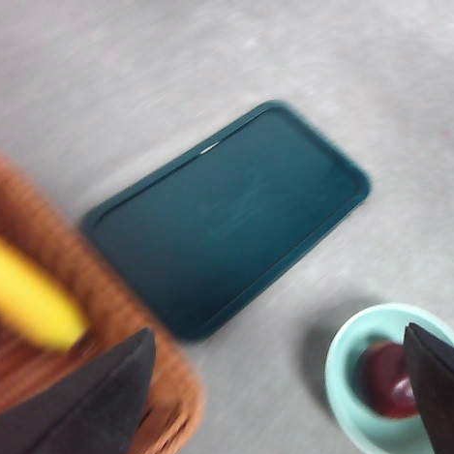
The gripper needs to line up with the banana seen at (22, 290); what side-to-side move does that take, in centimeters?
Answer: Probably 19.1 centimeters to the left.
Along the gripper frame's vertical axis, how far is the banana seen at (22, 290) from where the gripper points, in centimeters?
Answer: It's 8.3 centimeters down in the gripper's frame.
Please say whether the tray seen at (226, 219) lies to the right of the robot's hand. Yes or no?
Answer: No.
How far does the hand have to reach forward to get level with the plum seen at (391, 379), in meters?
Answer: Around 0.175 meters to go.
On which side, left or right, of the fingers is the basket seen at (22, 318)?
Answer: Left.
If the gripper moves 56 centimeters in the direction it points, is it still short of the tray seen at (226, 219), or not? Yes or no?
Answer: No.
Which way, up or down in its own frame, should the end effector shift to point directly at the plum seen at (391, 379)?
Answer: To aim directly at the plum seen at (391, 379), the end effector must shift, in its own frame, down.
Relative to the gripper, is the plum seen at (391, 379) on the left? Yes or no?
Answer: No.
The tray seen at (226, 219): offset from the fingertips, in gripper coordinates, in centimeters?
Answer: Measured from the fingertips in the gripper's own frame, the tray seen at (226, 219) lies 5.6 centimeters to the left, 6.9 centimeters down and 30.7 centimeters forward.
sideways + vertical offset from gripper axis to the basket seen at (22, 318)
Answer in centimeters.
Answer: Move 18.9 centimeters to the left and 10.0 centimeters down.
